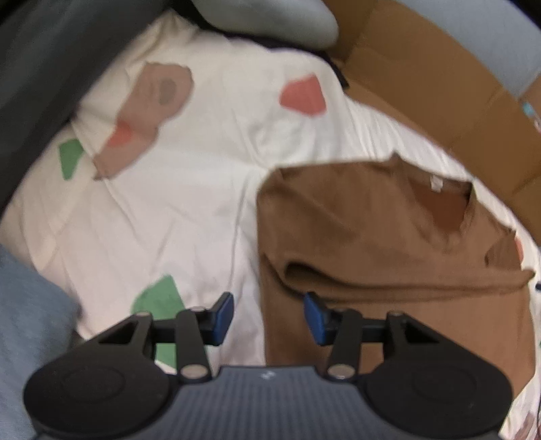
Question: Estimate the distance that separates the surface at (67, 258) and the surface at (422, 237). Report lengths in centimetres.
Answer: I'd say 36.8 centimetres.

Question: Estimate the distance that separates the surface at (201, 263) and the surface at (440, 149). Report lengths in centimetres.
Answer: I'd say 45.7 centimetres.

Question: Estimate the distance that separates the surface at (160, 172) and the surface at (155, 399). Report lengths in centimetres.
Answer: I'd say 21.0 centimetres.

